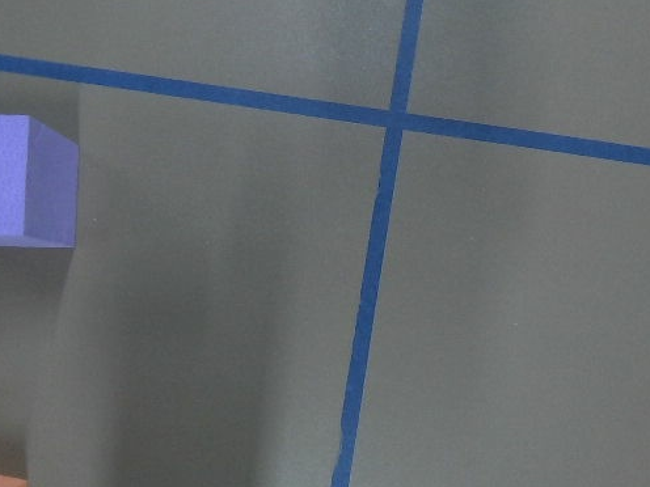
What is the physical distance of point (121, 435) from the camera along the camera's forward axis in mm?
348

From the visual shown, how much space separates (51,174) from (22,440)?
0.16 meters

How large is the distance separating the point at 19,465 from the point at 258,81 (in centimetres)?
26.6

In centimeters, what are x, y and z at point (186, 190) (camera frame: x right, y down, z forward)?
(-8.2, -3.1, 35.9)

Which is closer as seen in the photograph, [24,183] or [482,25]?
[24,183]

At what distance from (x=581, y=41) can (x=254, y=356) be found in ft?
0.89

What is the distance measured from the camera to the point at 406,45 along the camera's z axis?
365 millimetres

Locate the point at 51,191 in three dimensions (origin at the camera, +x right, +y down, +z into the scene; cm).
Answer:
(-14.8, -2.8, 32.6)

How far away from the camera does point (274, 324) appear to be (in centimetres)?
35.3

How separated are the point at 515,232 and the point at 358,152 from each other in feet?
0.34

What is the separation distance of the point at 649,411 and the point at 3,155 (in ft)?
1.24

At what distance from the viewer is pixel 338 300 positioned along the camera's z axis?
0.35 meters

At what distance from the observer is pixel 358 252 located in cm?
35.6

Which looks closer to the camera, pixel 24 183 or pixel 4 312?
pixel 24 183

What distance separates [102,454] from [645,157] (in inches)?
14.27

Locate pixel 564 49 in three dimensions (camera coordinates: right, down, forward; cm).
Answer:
(14.3, -11.6, 36.5)

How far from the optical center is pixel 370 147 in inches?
14.19

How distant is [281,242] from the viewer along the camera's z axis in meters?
0.36

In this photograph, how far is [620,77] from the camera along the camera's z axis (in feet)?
1.19

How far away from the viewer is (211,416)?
0.35 meters
